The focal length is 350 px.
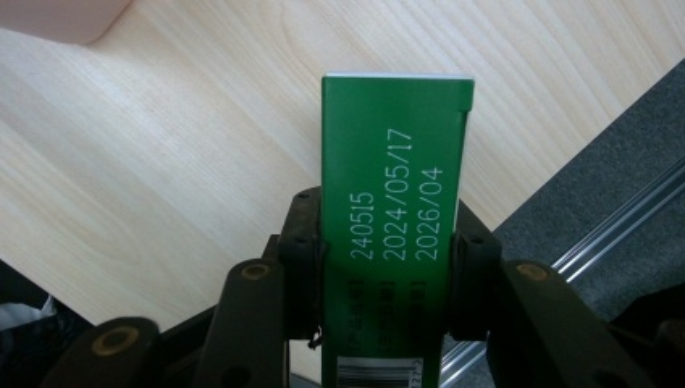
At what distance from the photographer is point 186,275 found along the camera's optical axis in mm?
249

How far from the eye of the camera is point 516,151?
24.5 centimetres

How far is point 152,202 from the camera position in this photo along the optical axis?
0.236 metres

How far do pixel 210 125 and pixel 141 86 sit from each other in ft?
0.157

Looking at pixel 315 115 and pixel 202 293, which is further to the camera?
pixel 202 293

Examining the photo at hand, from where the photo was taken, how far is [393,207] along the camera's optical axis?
0.074m

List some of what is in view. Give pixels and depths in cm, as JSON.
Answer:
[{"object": "green carton", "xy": [391, 186], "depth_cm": 7.3}, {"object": "metal rail", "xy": [622, 222], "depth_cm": 95.2}]

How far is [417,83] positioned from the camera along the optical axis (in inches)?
2.61

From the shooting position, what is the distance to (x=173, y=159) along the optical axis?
0.231m

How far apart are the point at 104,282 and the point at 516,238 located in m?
0.944

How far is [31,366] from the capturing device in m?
0.330

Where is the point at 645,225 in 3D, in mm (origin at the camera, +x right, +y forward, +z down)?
(834, 958, 88)

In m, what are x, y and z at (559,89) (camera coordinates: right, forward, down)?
(0.149, 0.238, -0.071)

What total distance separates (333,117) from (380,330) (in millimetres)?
49

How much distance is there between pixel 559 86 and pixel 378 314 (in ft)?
0.767

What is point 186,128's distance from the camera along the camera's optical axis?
227mm

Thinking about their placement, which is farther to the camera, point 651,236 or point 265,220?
point 651,236

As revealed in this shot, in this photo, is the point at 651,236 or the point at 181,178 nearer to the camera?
the point at 181,178
